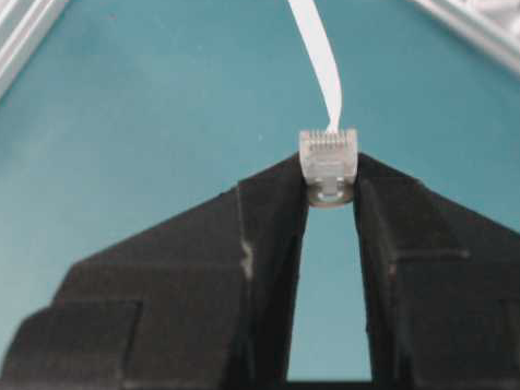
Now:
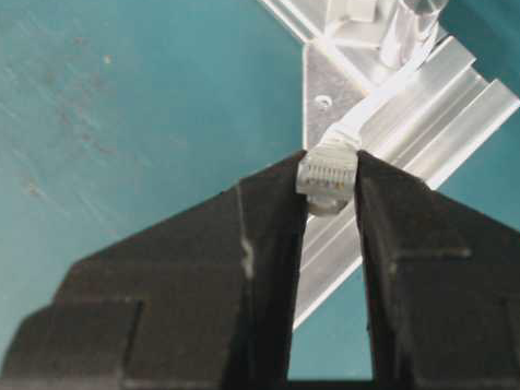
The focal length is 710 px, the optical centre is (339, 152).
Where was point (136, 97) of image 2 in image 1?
out of view
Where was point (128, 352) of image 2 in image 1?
on the gripper
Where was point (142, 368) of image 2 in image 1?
on the gripper
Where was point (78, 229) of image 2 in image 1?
out of view
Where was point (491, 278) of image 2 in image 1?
on the gripper
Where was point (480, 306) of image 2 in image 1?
on the gripper
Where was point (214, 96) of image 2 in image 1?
out of view
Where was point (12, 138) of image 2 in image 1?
out of view
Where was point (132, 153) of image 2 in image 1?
out of view
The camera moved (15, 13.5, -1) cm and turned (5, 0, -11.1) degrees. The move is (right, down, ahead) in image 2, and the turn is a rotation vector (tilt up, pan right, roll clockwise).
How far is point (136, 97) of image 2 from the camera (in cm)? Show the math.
Same point in image 1: out of view, so can't triangulate
Estimated depth ≈ 24.2 cm
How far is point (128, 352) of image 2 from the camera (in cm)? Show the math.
Same point in image 1: it moves with the camera, so can't triangulate
Estimated depth ≈ 6.9 cm
